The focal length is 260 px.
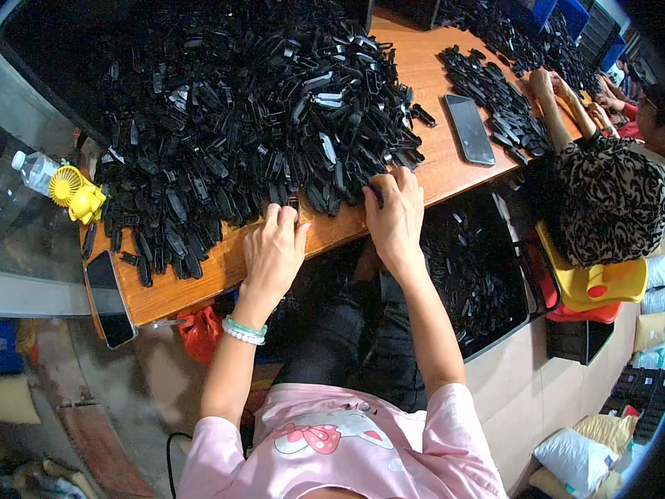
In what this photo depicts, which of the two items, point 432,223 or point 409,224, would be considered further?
point 432,223

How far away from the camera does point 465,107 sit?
1.364ft

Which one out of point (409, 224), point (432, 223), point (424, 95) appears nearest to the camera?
point (409, 224)

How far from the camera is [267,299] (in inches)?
11.77

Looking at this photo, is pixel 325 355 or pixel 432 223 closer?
pixel 325 355

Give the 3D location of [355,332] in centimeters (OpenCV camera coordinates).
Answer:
(4.7, 16.1, 47.8)

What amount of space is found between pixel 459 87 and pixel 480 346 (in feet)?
2.394

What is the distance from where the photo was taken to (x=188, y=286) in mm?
337

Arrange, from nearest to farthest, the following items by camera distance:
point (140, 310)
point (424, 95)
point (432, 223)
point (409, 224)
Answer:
point (409, 224) < point (140, 310) < point (424, 95) < point (432, 223)

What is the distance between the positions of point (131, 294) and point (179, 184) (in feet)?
0.687

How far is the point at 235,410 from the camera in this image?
0.943 ft

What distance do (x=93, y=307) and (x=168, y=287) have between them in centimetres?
19.5

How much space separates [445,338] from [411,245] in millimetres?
134

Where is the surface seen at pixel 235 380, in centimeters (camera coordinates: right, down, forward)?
(-12.4, 17.4, 28.7)

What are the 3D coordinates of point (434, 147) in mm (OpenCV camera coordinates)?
(185, -179, 403)

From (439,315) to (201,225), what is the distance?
0.349 m

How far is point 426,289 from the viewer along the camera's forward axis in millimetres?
302

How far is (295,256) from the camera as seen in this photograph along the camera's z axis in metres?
0.313

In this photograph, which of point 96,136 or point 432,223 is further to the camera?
point 432,223

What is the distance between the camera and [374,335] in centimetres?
46.5

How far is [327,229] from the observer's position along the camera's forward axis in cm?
36.4

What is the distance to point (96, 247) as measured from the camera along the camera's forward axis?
32.8cm

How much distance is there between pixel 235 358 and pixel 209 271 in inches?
5.28
